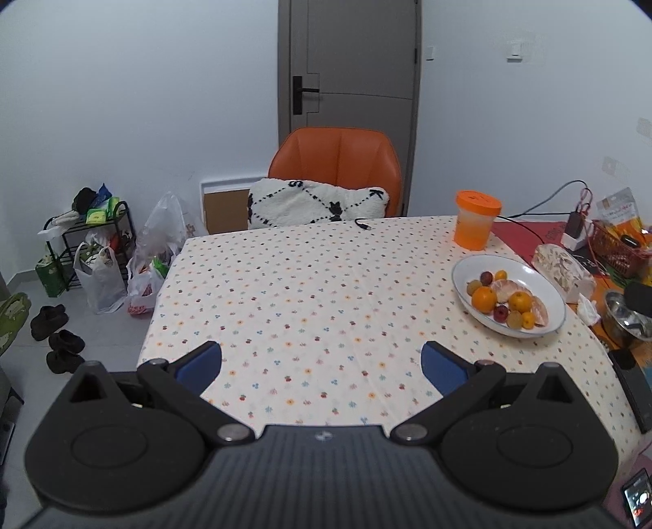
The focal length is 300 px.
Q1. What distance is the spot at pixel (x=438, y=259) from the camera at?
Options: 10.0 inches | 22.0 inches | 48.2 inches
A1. 22.0 inches

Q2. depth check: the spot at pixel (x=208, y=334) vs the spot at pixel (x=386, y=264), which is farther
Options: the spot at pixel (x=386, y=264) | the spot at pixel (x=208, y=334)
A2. the spot at pixel (x=386, y=264)

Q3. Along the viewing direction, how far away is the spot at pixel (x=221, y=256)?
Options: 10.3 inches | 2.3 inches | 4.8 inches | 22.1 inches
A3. 22.1 inches

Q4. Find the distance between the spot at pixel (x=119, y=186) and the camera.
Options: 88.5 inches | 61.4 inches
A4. 61.4 inches

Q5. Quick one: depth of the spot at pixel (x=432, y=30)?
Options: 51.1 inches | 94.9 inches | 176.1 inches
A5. 51.1 inches

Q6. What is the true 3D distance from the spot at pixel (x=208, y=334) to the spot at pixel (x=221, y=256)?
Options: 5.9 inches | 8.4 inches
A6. 8.4 inches

